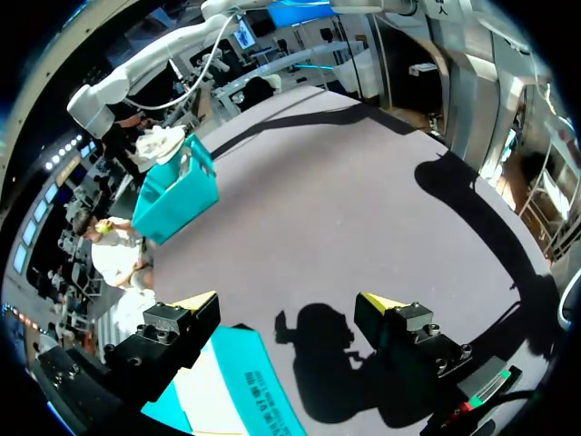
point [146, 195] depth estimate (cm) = 63.5
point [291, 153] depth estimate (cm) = 57.1
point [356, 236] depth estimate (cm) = 35.6
